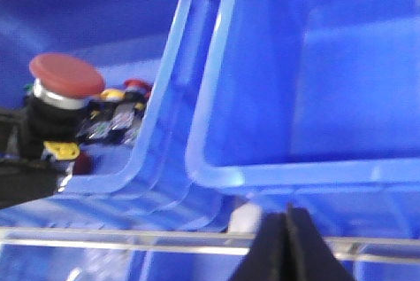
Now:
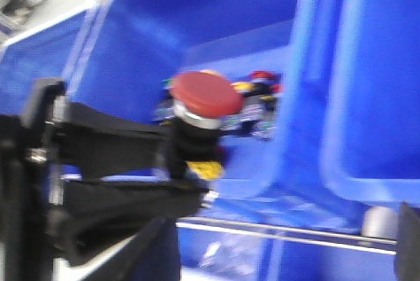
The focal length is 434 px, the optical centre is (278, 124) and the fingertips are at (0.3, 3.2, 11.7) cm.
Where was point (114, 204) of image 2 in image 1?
out of view
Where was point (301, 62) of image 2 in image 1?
[172, 64]
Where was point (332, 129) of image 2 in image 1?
[198, 124]
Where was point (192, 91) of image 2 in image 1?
[51, 70]
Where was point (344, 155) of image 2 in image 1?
[208, 148]
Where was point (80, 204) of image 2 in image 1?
out of view
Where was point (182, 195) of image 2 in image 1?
[35, 174]
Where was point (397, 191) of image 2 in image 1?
[251, 175]
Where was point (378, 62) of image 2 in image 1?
[244, 68]
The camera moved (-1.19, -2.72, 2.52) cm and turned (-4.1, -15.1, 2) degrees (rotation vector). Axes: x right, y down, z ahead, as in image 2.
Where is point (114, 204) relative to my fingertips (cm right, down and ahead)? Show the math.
In image 1: out of view, so can't triangulate
Depth by eye ≈ 22.7 cm
Right of the camera = (x - centre x) * depth / focal length = (114 - 278) * 22.7 / 434 = -8.6 cm
Down from the camera = (y - centre y) * depth / focal length = (204 - 124) * 22.7 / 434 = 4.2 cm
From the fingertips = (right, down, depth) - fingertips = (-8.6, 4.2, 22.7) - (0.3, 3.2, 11.7) = (-8.9, 1.0, 11.0) cm
Would the fingertips close on that exact spot? no
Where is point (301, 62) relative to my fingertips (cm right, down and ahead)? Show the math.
In image 1: (172, 64)
Lens distortion: small
Without the rotation = (172, 64) rotated by (4.1, 15.1, -2) degrees = (285, 36)
Shift in y = 36 - 62 = -26 px
Pixels from centre = 36 - 124 = -88 px
Depth = (focal length * move down - pixels from centre * move ahead) / shift = (434 * (-2.72) - (-88) * 2.52) / (-26) = (-1180.48 - (-221.76)) / (-26) = -958.72 / (-26) = 36.9 cm
Right of the camera = (x - centre x) * depth / focal length = (301 - 278) * 36.9 / 434 = 2.0 cm
Down from the camera = (y - centre y) * depth / focal length = (62 - 124) * 36.9 / 434 = -5.3 cm
From the fingertips = (right, down, depth) - fingertips = (2.0, -5.3, 36.9) - (0.3, 3.2, 11.7) = (1.7, -8.5, 25.2) cm
Would the fingertips close on that exact spot? no
